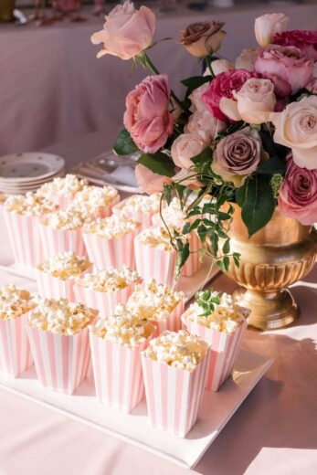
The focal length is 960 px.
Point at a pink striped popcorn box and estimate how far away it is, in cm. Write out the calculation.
Pixel: (174, 395)
Opposite edges: (170, 366), (177, 436)
Apparent size = sqrt((177 - 170)^2 + (436 - 366)^2) = 70 px
True size ≈ 7.0 cm
Depth = focal length * true size / apparent size = 960 * 7.0 / 70 = 96.0 cm
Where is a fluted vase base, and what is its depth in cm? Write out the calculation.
Pixel: (269, 308)
Opposite edges: (234, 295), (298, 316)
Apparent size = sqrt((298 - 234)^2 + (316 - 295)^2) = 67 px
True size ≈ 8.3 cm
Depth = focal length * true size / apparent size = 960 * 8.3 / 67 = 118.9 cm
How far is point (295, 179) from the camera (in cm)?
100.4
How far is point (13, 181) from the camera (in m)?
1.582
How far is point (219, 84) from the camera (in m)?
1.014
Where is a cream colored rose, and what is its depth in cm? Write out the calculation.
Pixel: (205, 125)
Opposite edges: (188, 121), (223, 130)
Apparent size = sqrt((223 - 188)^2 + (130 - 121)^2) = 36 px
True size ≈ 3.9 cm
Depth = focal length * true size / apparent size = 960 * 3.9 / 36 = 104.0 cm
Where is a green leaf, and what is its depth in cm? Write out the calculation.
Pixel: (258, 204)
Opposite edges: (252, 235), (262, 175)
Apparent size = sqrt((262 - 252)^2 + (235 - 175)^2) = 61 px
True size ≈ 6.4 cm
Depth = focal length * true size / apparent size = 960 * 6.4 / 61 = 100.7 cm
